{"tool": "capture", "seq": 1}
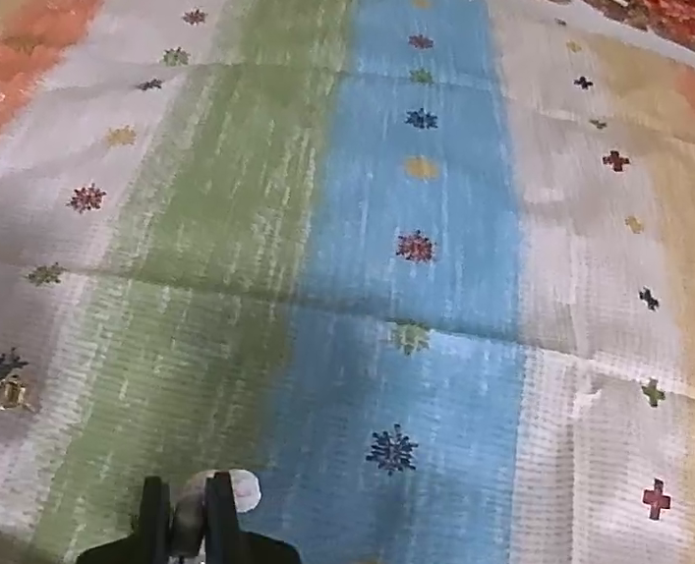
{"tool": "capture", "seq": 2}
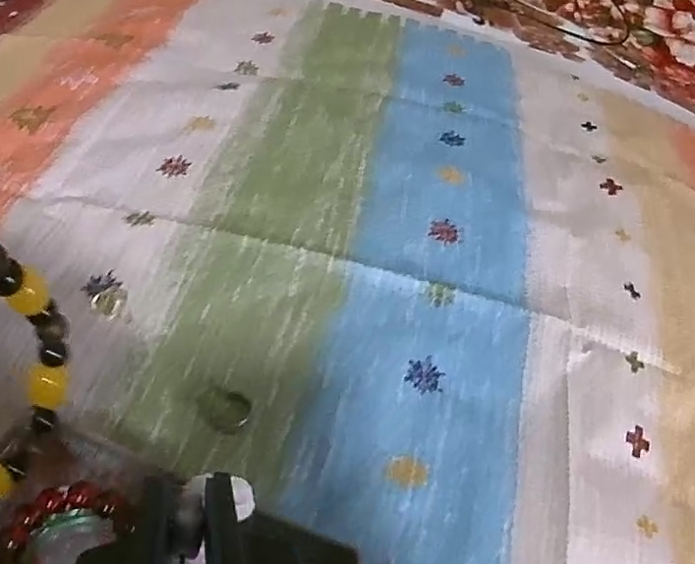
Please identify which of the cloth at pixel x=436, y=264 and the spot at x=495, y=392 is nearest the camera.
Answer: spot at x=495, y=392
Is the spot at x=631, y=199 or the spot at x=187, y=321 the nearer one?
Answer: spot at x=187, y=321
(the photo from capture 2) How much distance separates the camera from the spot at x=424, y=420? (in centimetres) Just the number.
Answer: 31.1
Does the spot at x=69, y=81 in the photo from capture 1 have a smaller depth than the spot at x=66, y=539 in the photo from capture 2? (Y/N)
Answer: N
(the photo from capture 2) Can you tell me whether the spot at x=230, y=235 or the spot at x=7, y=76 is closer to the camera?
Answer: spot at x=230, y=235
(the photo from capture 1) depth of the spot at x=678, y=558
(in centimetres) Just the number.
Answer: 24.3
